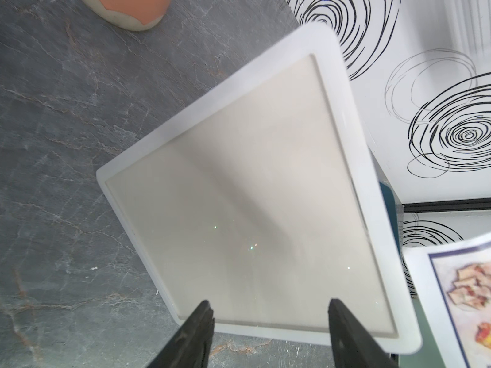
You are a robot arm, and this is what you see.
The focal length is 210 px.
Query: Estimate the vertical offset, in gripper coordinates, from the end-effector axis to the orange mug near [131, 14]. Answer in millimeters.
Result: up 137 millimeters
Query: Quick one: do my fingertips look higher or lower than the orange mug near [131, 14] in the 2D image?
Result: lower
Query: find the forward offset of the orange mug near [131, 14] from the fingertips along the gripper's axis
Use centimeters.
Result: approx. 18.4 centimeters
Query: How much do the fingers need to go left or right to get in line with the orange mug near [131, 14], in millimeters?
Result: left 133 millimeters
